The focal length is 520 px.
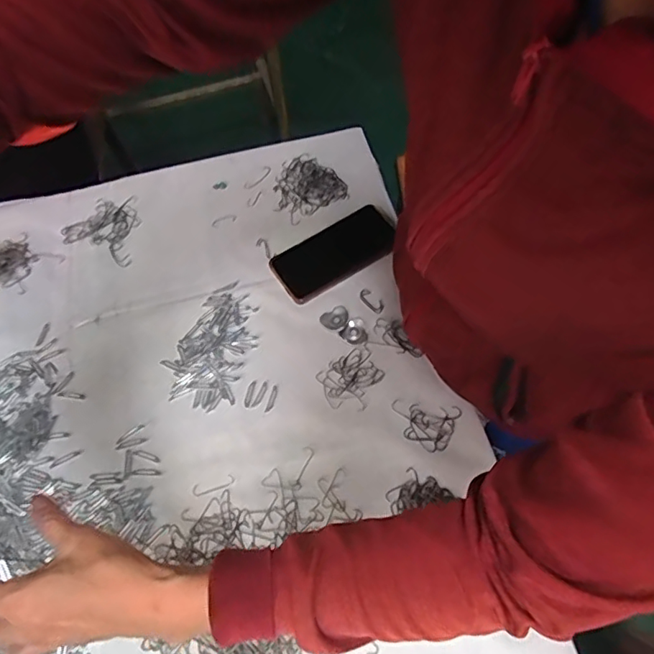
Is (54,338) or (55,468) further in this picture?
(54,338)

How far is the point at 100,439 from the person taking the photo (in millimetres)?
583

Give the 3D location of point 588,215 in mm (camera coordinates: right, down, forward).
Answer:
(112, -48, 222)

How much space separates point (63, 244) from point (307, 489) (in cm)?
48.0

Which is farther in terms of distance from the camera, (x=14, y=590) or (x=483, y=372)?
(x=483, y=372)

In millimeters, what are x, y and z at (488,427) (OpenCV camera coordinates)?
(183, 114, 587)

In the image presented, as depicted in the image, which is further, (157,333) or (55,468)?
(157,333)

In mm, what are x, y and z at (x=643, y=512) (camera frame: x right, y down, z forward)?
(128, 75, 209)

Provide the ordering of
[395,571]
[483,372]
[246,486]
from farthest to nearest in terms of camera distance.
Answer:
[246,486], [483,372], [395,571]

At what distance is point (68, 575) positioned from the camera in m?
0.301

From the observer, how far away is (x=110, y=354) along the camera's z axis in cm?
63.5

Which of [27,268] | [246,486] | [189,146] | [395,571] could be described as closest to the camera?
[395,571]

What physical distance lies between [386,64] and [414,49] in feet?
5.856

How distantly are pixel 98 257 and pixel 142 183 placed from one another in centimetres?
13.6

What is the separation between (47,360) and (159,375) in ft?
0.473

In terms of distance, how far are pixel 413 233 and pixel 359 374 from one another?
297 millimetres

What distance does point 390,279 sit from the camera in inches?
25.72

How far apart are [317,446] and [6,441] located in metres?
0.351

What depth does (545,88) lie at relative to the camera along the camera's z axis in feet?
0.660

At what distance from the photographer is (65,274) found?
2.278 feet

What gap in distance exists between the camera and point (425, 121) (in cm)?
28.9

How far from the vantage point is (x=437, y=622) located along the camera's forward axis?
0.280 metres

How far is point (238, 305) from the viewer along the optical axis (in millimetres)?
656
